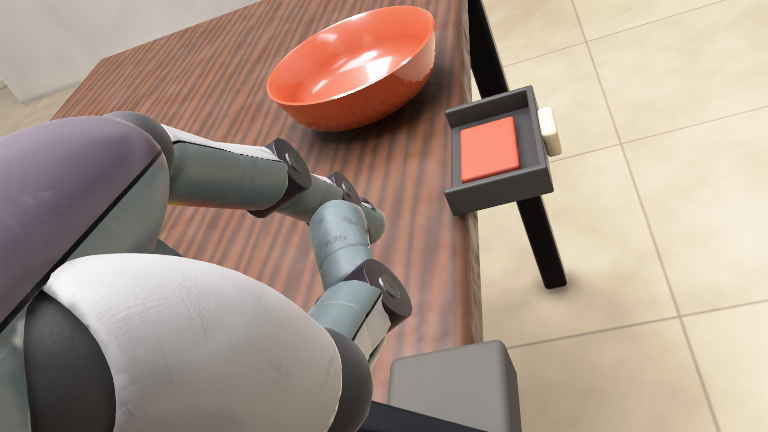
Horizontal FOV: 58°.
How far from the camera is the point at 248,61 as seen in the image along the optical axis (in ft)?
3.230

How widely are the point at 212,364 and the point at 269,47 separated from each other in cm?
95.6

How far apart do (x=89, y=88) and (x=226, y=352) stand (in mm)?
1206

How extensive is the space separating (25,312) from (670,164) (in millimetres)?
1756

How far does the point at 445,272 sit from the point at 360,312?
14.32 inches

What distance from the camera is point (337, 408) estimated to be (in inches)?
4.61

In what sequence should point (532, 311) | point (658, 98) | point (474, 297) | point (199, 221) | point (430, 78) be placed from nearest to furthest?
point (474, 297) < point (199, 221) < point (430, 78) < point (532, 311) < point (658, 98)

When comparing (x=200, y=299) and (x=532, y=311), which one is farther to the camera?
(x=532, y=311)

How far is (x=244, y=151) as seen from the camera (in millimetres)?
163

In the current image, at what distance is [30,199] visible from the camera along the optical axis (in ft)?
0.285

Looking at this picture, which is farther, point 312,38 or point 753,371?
point 753,371

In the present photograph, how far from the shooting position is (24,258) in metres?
0.079

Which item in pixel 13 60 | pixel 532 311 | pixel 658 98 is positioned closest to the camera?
pixel 532 311

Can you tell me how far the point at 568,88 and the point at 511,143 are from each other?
63.79 inches

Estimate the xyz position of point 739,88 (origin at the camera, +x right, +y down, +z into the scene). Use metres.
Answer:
(0.918, -0.329, 1.788)

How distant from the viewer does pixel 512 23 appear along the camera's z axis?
8.387 ft

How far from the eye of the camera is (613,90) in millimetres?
1991

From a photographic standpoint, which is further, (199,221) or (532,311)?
(532,311)

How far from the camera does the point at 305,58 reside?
0.771 m

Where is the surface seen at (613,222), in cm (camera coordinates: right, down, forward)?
(52.7, 1.5, 159.1)

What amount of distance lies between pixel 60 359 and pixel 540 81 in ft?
7.247

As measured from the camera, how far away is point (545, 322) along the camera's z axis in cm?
144.5

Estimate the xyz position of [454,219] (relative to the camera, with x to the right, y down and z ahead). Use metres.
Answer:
(0.055, 0.003, 0.544)
